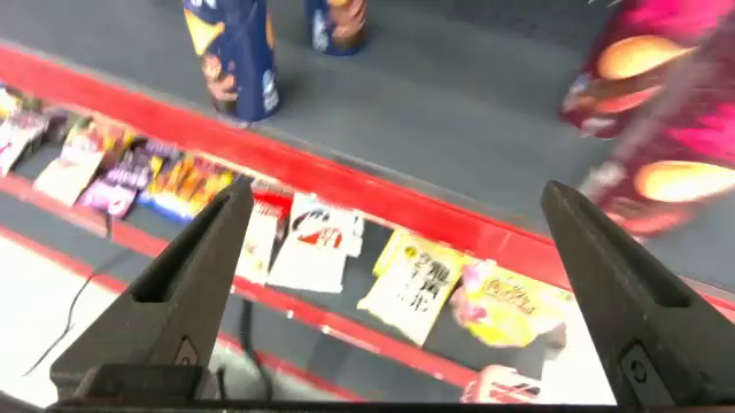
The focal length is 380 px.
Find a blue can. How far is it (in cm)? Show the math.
Location: (231, 30)
Endpoints: (200, 63), (272, 55)
Size in the image = √((272 - 200)² + (63 - 55)²) = 72 px
Actual size ≈ 5.6 cm
Distance from the camera = focal length × actual size / size in the image = 380 × 5.6 / 72 = 29.6 cm
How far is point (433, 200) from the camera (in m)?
0.317
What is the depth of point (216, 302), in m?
0.097
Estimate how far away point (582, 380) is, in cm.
62.7
